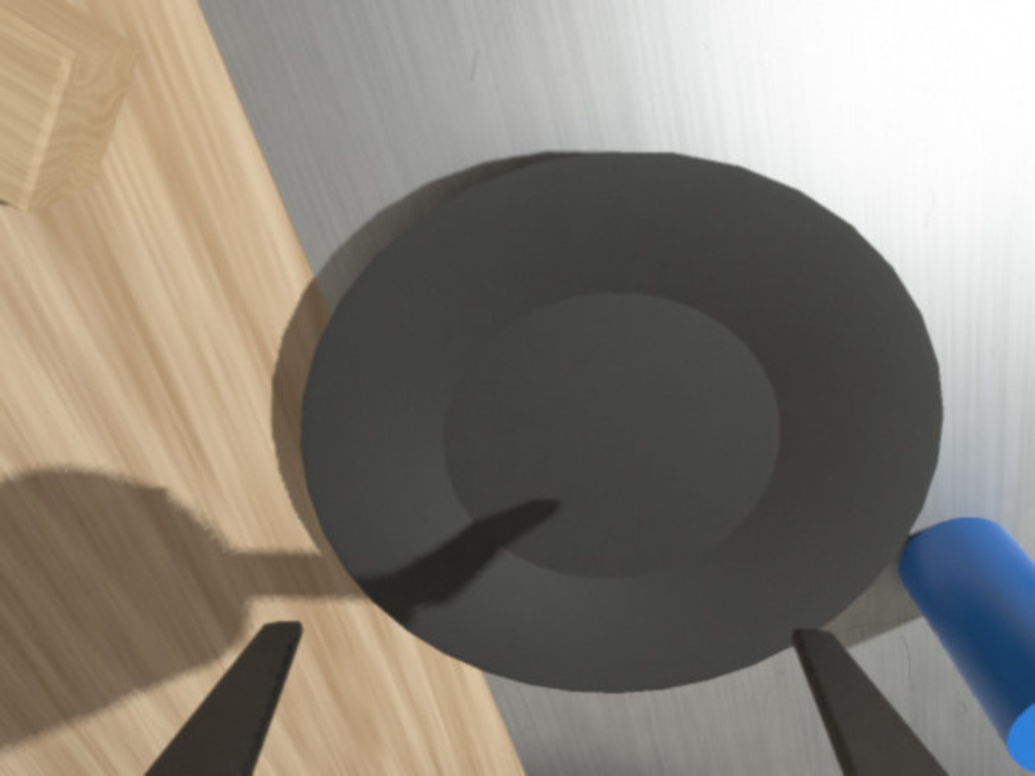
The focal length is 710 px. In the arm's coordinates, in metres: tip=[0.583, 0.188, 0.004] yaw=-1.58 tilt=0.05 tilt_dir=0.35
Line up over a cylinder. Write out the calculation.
Cylinder: at (982, 618)
Spot straight below the gripper: (546, 441)
Error right in the image ≈ 0.113 m
Error up in the image ≈ -0.032 m
Image right, in the arm's axes = (cos(yaw), sin(yaw)) = (cos(-1.58), sin(-1.58)) = (-0.009, -1.000)
Image up, in the arm's axes = (-sin(yaw), cos(yaw)) = (1.000, -0.009)
Move = error right · image right + error up · image up = 0.113 · (-0.009, -1.000) + (-0.032) · (1.000, -0.009) = (-0.033, -0.113) m
Target = tip + move = (0.583, 0.188) + (-0.033, -0.113) = (0.550, 0.075) m
Distance to move = √((-0.033)² + (-0.113)²) = 0.118 m
Lined up before the move (within 0.02 m)? 0.118 ≥ 0.02, so no
